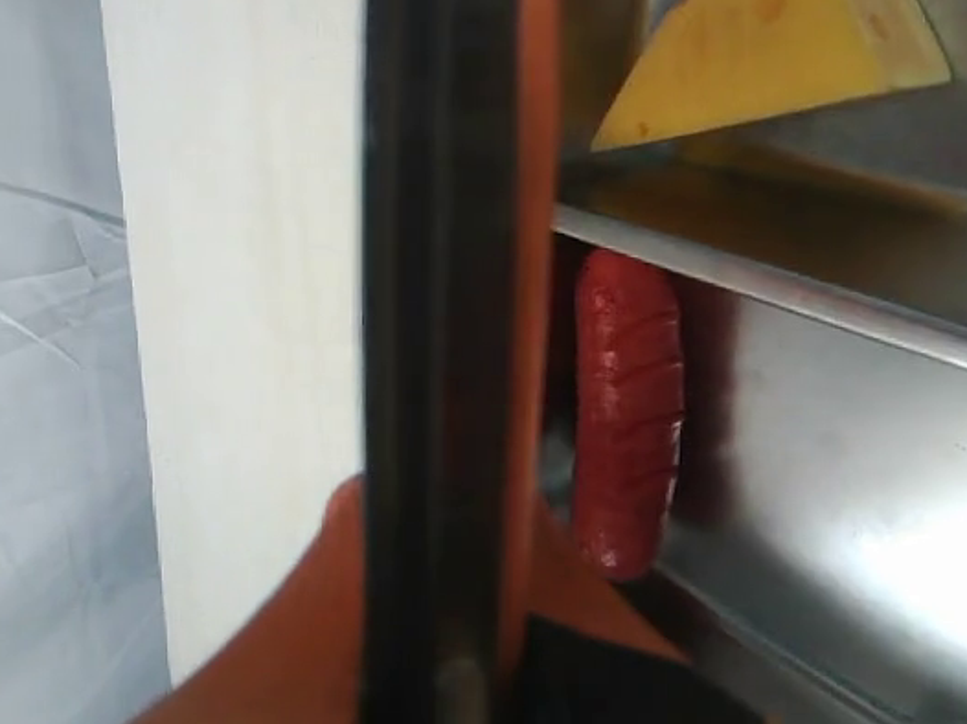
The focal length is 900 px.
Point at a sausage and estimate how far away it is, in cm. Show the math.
Pixel: (629, 392)
Edge pixels: (577, 414), (682, 416)
Size in pixels = √((682 - 577)² + (416 - 414)²) = 105 px
Real size ≈ 2.6 cm
Distance from the camera = focal length × real size / size in pixels = 900 × 2.6 / 105 = 22.3 cm
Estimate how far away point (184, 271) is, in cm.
49.2
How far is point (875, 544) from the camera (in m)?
0.22
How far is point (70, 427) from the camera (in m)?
0.63
